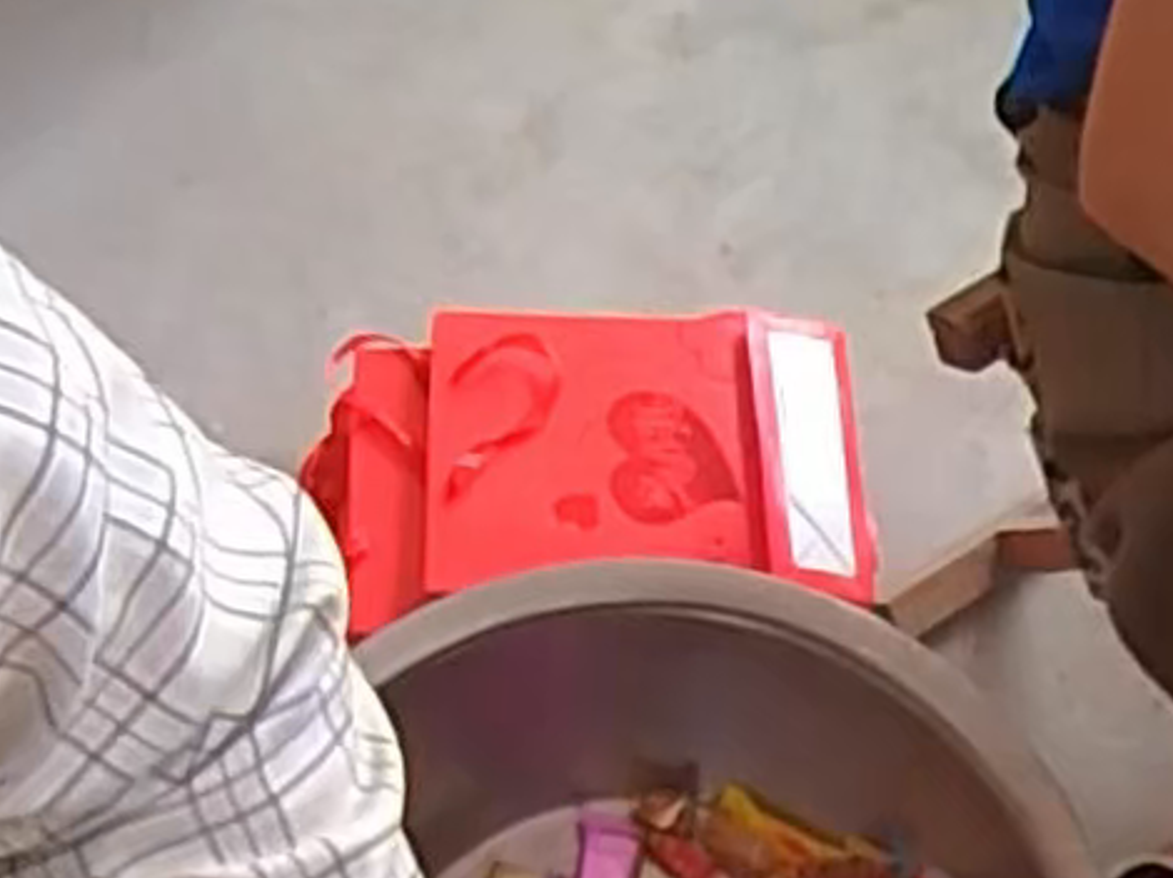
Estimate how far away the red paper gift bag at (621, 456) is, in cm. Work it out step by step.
Opposite edges: (426, 450), (859, 459)
True span ≈ 26.3 cm
Apparent span = √((859 - 426)² + (459 - 450)²) = 433 px
Focal length ≈ 1690 px
Distance from the camera = focal length × true span / apparent span = 1690 × 26.3 / 433 = 102.6 cm
